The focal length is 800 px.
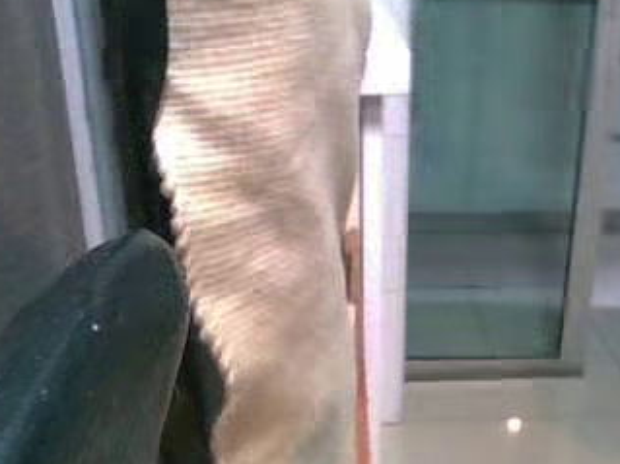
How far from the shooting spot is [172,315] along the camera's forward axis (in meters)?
0.10

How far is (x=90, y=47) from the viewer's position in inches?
5.56

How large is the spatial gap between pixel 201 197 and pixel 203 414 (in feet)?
0.14

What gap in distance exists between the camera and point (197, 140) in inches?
5.57

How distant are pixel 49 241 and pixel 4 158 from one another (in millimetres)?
17

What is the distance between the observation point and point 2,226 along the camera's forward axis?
0.15 metres

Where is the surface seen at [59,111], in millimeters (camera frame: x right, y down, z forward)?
(-44, -21, 144)

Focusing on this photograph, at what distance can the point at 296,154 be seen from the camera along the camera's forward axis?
15.7 centimetres

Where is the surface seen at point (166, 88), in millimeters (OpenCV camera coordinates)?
(-24, -25, 139)

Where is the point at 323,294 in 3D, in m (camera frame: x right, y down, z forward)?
(0.003, 0.014, 0.176)

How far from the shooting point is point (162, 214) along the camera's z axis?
14.2cm

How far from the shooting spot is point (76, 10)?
0.14 metres

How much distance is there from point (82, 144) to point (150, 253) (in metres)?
0.06

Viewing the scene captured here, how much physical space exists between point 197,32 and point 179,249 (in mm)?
38

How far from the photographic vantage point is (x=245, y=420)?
159 millimetres

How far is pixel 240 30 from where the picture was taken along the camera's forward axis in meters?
0.14
